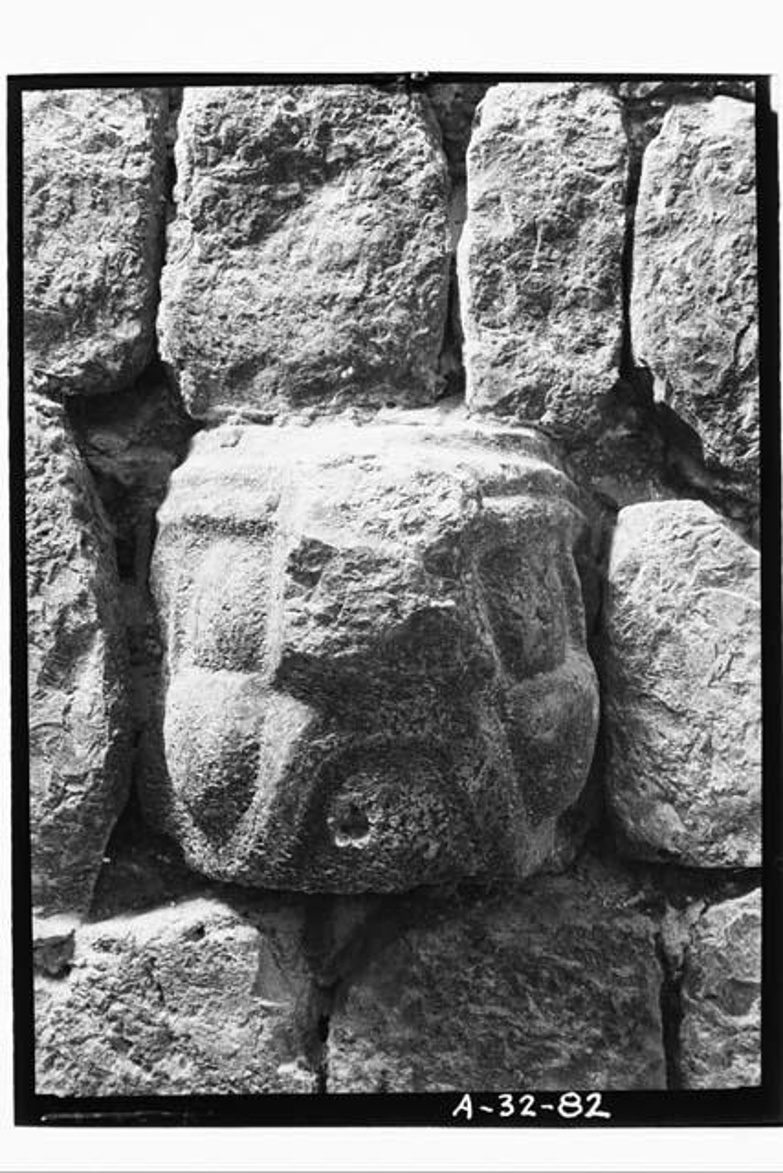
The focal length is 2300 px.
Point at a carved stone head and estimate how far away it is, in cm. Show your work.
Pixel: (367, 655)
Edges: (341, 889), (397, 427)
Size in pixels = √((397 - 341)² + (889 - 427)²) = 465 px
Actual size ≈ 32.0 cm
Depth = focal length × actual size / size in pixels = 2300 × 32.0 / 465 = 158.3 cm
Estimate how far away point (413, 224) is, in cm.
165.1
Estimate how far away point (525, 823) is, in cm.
160.9
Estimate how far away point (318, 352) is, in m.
1.647
